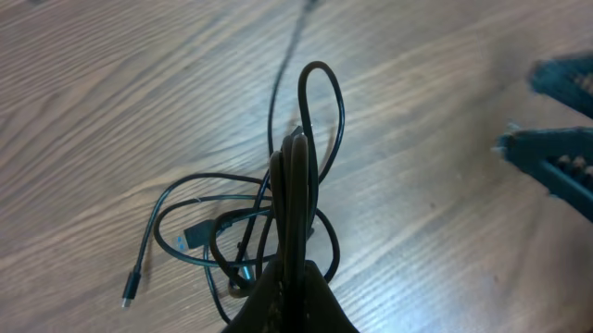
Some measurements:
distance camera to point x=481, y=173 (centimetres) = 32.0
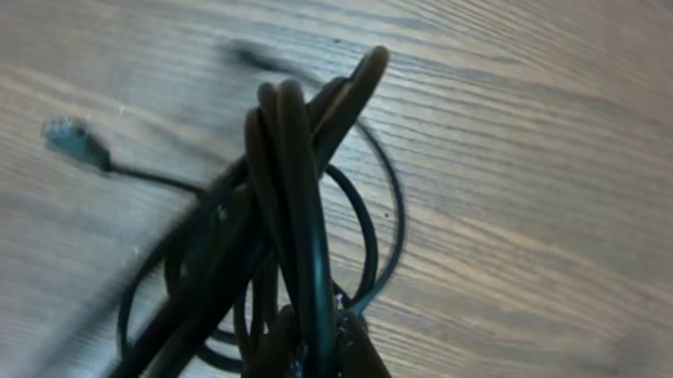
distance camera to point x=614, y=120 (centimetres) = 36.5
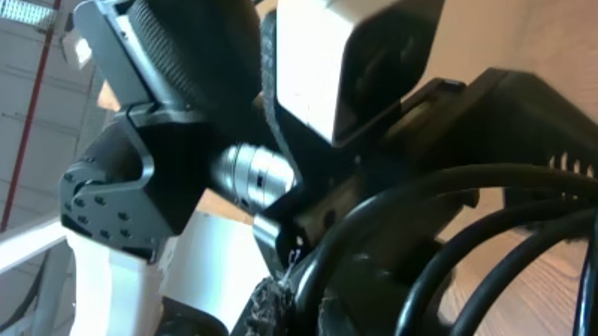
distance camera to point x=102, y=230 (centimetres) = 26.4
